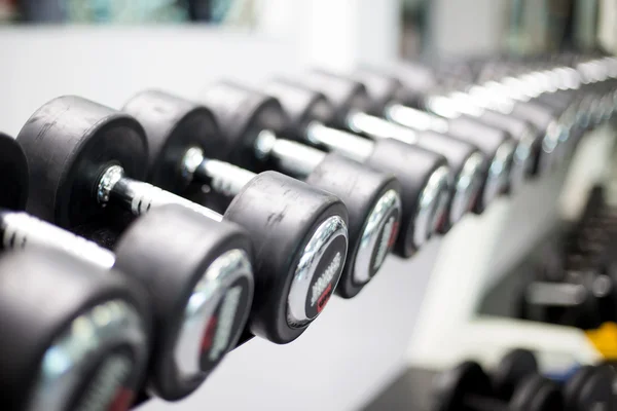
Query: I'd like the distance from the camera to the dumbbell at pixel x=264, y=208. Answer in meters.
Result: Its depth is about 0.736 meters.
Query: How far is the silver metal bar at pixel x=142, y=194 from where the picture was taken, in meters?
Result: The silver metal bar at pixel x=142, y=194 sits about 0.777 meters away.
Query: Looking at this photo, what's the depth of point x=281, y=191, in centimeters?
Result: Looks like 74.7 centimeters.
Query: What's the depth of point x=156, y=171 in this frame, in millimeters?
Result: Roughly 871 millimeters.
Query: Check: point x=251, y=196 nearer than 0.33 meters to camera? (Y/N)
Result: N.
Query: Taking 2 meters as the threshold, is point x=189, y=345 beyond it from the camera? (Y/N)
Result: N.
